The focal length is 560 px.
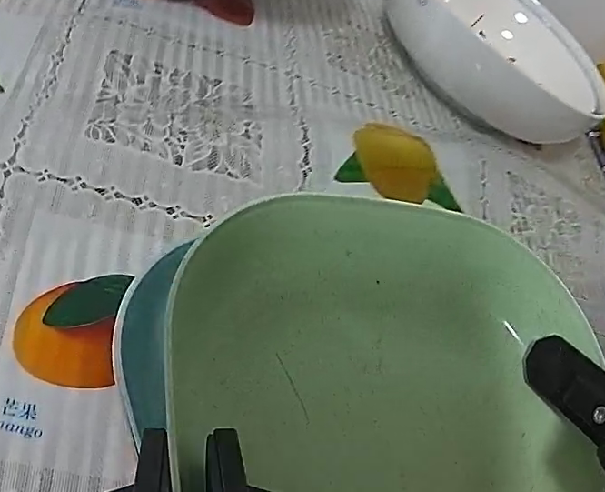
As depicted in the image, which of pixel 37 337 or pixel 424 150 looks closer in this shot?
pixel 37 337

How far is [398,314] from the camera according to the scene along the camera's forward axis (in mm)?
181

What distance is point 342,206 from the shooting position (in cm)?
17.0

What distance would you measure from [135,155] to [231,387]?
0.12 m

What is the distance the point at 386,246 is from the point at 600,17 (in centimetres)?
46.4

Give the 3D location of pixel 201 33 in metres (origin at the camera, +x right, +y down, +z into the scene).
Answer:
(-0.052, -0.120, 0.294)

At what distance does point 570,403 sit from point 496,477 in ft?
0.12

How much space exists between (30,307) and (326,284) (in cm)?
9.9

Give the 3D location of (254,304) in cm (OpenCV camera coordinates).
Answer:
(-1.4, 1.7, 16.0)

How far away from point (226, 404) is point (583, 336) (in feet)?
0.39

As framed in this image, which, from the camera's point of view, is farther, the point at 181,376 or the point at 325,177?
the point at 325,177

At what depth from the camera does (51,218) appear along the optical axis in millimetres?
194

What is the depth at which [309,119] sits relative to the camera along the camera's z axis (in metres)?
0.29

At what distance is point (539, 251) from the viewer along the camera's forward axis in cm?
33.2

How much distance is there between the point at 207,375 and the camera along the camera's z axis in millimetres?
142

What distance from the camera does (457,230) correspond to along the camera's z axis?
184mm

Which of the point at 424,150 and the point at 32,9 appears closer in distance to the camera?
the point at 32,9

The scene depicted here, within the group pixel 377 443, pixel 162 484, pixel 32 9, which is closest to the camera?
pixel 162 484

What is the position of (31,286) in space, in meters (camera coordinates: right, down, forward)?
(-0.093, 0.013, 0.177)

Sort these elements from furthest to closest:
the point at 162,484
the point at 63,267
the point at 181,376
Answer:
the point at 63,267
the point at 181,376
the point at 162,484

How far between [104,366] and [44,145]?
0.319 ft

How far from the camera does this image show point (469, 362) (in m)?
0.18

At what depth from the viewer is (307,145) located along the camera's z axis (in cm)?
27.1
